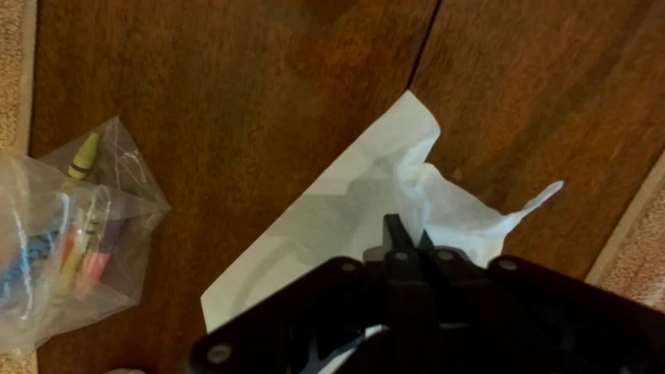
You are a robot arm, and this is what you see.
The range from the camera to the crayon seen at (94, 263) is 0.19 meters.
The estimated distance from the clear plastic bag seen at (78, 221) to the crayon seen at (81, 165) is 0.04 meters.
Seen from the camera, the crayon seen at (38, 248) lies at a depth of 0.15 meters.
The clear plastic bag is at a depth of 0.17 meters.
